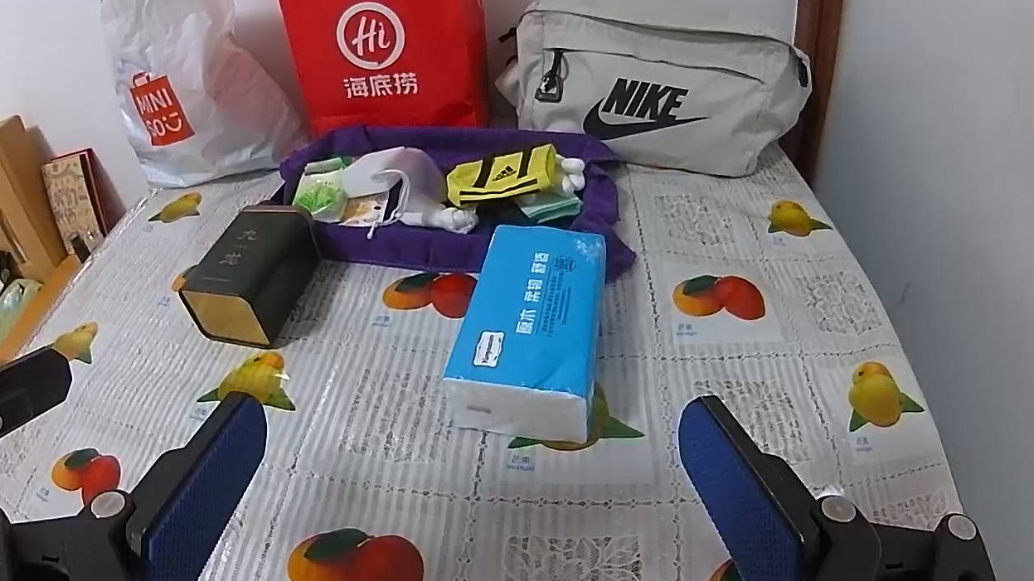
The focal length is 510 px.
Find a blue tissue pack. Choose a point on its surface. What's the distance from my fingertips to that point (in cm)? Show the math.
Where the fingertips would meet: pixel (477, 395), depth ≈ 12.9 cm
Blue tissue pack: pixel (520, 365), depth ≈ 29.8 cm
Ahead = object depth - fingertip depth = 29.8 - 12.9 = 16.9 cm
Right of the fingertips ≈ 2.7 cm
Down from the fingertips ≈ 2.9 cm
Straight-line distance = √(ahead² + right² + down²) = √(16.9² + 2.7² + 2.9²) = 17.4 cm
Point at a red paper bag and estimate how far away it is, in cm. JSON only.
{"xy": [381, 16], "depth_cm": 53.7}
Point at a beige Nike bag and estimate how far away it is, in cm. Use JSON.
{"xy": [677, 84], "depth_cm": 51.3}
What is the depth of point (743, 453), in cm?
8.4
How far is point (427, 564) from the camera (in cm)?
25.6
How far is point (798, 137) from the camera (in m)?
0.666
